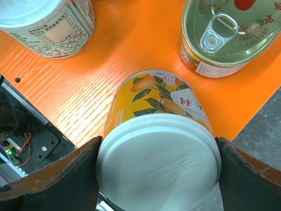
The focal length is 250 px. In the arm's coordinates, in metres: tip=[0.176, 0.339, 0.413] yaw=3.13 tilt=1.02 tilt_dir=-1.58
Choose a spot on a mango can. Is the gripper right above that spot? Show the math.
Mango can: at (157, 155)
Going straight down, the gripper lands at: (159, 145)
Gap right in the picture ~ 0.000 m
Gap up in the picture ~ -0.006 m
Picture right, in the arm's axes = (cos(yaw), sin(yaw)) = (cos(3.13), sin(3.13)) = (-1.000, 0.012)
Picture up, in the arm's axes = (-sin(yaw), cos(yaw)) = (-0.012, -1.000)
Move = gap right * picture right + gap up * picture up = 0.000 * (-1.000, 0.012) + (-0.006) * (-0.012, -1.000) = (0.000, 0.006) m
Target = tip + move = (0.176, 0.339) + (0.000, 0.006) = (0.176, 0.345) m
Length of the move = sqrt(0.000**2 + 0.006**2) = 0.006 m
Lined up (within 0.02 m)? 0.006 < 0.02, so yes
